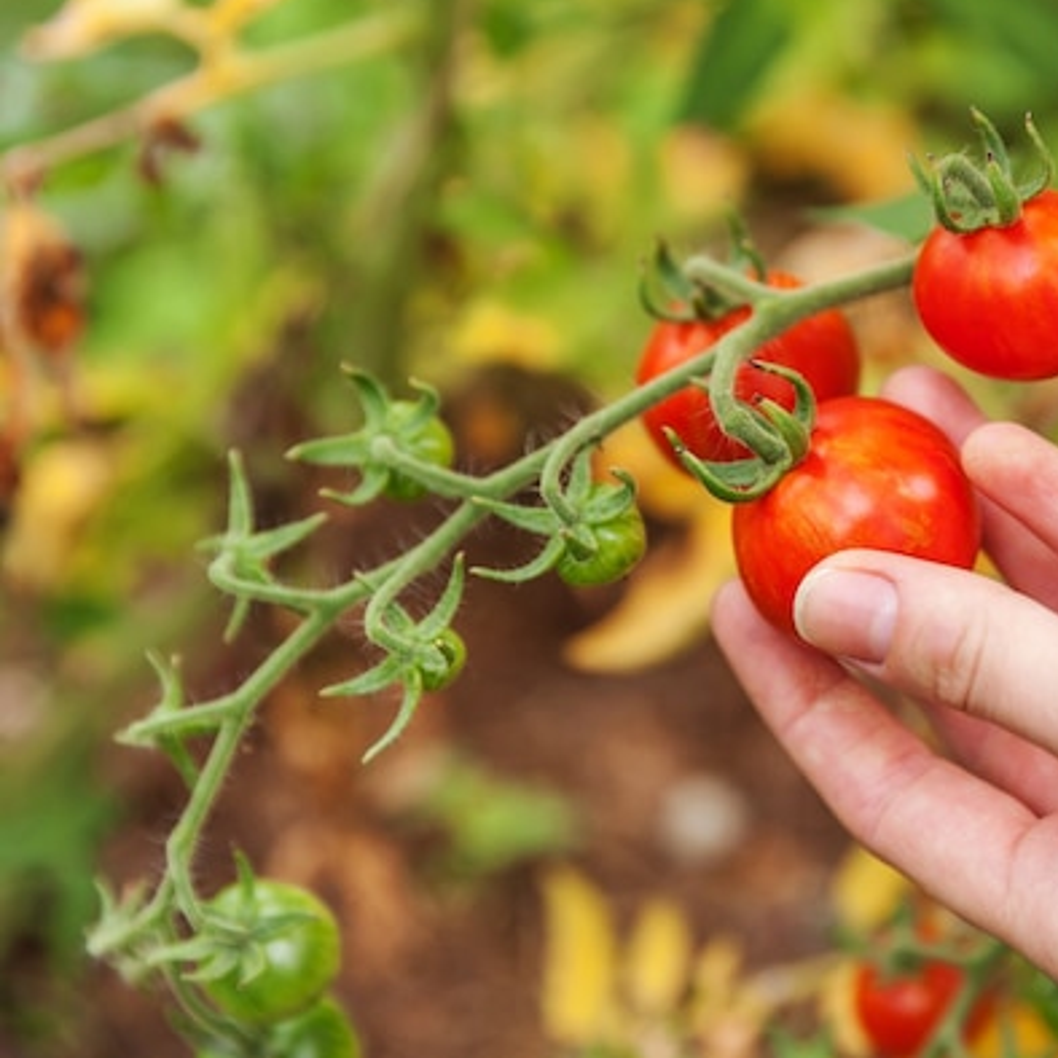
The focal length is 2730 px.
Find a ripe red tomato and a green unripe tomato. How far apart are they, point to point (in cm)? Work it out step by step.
Ripe red tomato: at (857, 500), depth: about 40.2 cm
Green unripe tomato: at (280, 949), depth: about 42.5 cm
Difference across the image: about 11.4 cm
Depth difference = 42.5 - 40.2 = 2.3 cm
Straight-line distance = sqrt(difference across the image^2 + depth difference^2) = sqrt(11.4^2 + 2.3^2) = 11.6 cm
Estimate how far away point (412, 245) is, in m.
0.606
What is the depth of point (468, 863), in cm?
67.9
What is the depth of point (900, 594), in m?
0.395
